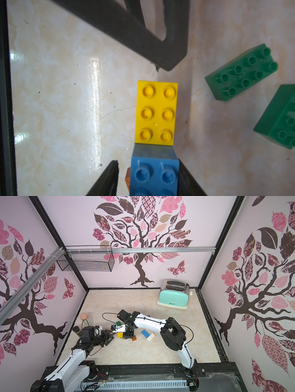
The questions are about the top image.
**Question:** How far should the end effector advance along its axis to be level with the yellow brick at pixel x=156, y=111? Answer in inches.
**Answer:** Roughly 0.6 in.

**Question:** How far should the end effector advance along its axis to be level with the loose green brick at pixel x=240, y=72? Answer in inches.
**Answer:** Roughly 2.4 in.

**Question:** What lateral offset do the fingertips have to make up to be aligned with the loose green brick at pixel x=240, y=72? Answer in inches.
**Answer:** 3.9 in right.

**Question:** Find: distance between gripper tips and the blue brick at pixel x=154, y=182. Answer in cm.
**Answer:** Roughly 2.1 cm.

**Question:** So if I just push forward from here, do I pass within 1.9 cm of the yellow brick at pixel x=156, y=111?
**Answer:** No.

